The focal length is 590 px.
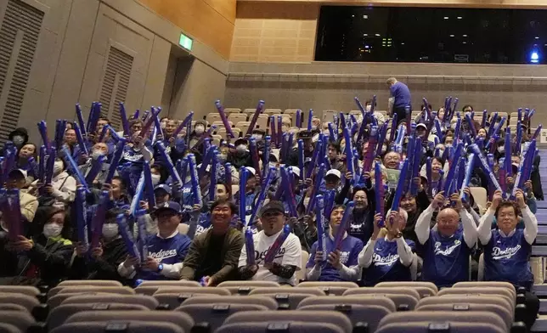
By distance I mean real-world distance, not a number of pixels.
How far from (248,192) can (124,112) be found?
2.01 meters

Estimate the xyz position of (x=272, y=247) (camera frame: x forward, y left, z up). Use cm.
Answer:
(386, 1, -53)

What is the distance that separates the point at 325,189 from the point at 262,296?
2814 millimetres

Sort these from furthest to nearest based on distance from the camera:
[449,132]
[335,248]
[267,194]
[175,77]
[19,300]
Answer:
[175,77] > [449,132] > [267,194] > [335,248] > [19,300]

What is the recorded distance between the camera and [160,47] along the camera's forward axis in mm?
11602

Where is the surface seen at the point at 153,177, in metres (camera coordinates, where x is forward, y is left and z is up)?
(6.13, 1.25, -0.12)

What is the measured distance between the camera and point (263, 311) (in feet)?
7.75

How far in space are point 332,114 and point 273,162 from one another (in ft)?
16.9

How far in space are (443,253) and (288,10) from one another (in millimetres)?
11077

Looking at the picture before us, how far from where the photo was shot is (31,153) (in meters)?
6.36

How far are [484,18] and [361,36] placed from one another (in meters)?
2.83

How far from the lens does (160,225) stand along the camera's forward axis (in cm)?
437

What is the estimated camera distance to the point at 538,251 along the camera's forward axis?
5.26 metres

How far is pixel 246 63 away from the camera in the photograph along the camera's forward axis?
14141mm

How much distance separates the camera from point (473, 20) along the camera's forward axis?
13672mm

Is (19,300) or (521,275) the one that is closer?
(19,300)

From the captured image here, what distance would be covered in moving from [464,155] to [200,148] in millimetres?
3480

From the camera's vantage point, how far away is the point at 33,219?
16.4ft

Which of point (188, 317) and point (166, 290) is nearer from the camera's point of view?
point (188, 317)

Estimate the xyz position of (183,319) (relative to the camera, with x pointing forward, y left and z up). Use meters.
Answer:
(2.33, 0.36, -0.60)

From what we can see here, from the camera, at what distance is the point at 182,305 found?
2688mm

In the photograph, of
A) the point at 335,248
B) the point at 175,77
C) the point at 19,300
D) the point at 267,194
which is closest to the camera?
the point at 19,300
